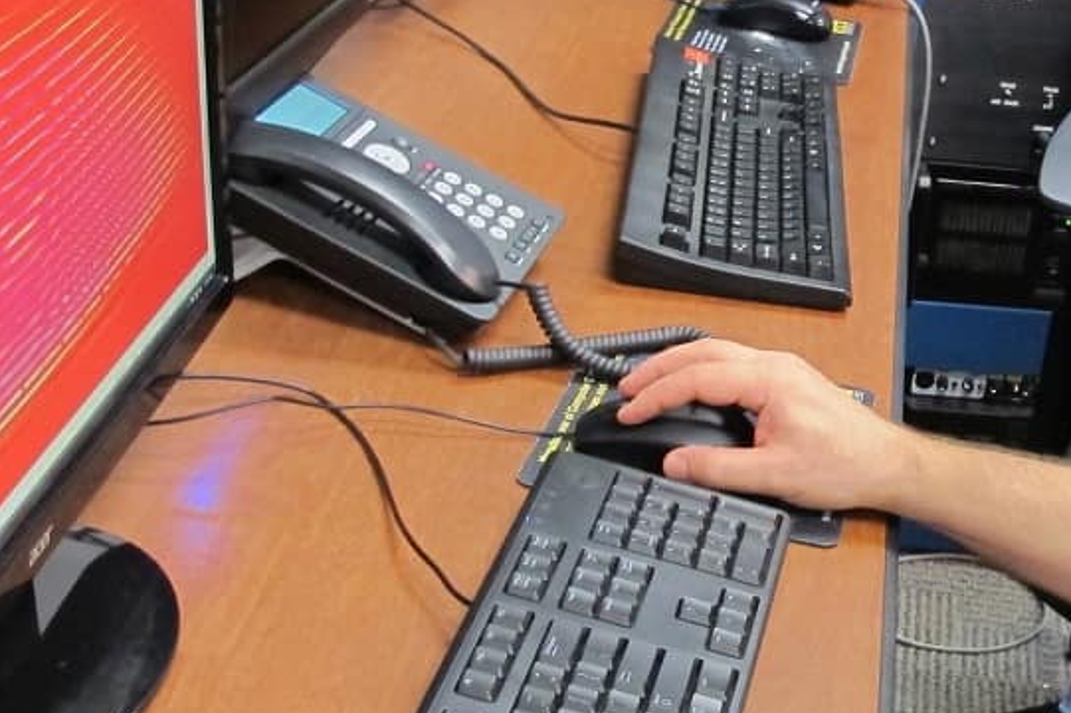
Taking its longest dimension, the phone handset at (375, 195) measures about 0.21 metres.
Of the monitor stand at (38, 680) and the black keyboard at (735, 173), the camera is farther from the black keyboard.
